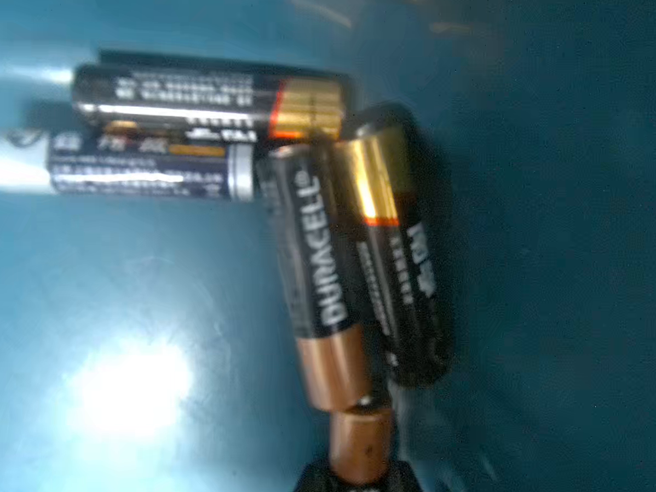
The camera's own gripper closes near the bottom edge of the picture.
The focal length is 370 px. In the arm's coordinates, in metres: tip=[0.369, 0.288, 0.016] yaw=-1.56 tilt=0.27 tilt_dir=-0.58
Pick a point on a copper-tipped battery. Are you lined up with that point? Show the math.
Copper-tipped battery: pixel (294, 172)
Where the gripper would land: (341, 485)
Offset right in the picture: about -0.011 m
Offset up in the picture: about 0.072 m
Picture right, in the arm's axes = (cos(yaw), sin(yaw)) = (cos(-1.56), sin(-1.56)) = (0.011, -1.000)
Picture up, in the arm's axes = (-sin(yaw), cos(yaw)) = (1.000, 0.011)
Move = offset right * picture right + offset up * picture up = -0.011 * (0.011, -1.000) + 0.072 * (1.000, 0.011) = (0.072, 0.012) m
Target = tip + move = (0.369, 0.288) + (0.072, 0.012) = (0.441, 0.300) m
Distance to move = sqrt(0.072^2 + 0.012^2) = 0.073 m
Lined up (within 0.02 m)? 0.073 >= 0.02, so no
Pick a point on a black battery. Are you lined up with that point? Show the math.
Black battery: pixel (378, 151)
Where the gripper would land: (341, 485)
Offset right in the picture: about 0.004 m
Offset up in the picture: about 0.076 m
Picture right, in the arm's axes = (cos(yaw), sin(yaw)) = (cos(-1.56), sin(-1.56)) = (0.011, -1.000)
Picture up, in the arm's axes = (-sin(yaw), cos(yaw)) = (1.000, 0.011)
Move = offset right * picture right + offset up * picture up = 0.004 * (0.011, -1.000) + 0.076 * (1.000, 0.011) = (0.076, -0.003) m
Target = tip + move = (0.369, 0.288) + (0.076, -0.003) = (0.445, 0.285) m
Distance to move = sqrt(0.076^2 + (-0.003)^2) = 0.076 m
Lined up (within 0.02 m)? 0.076 >= 0.02, so no
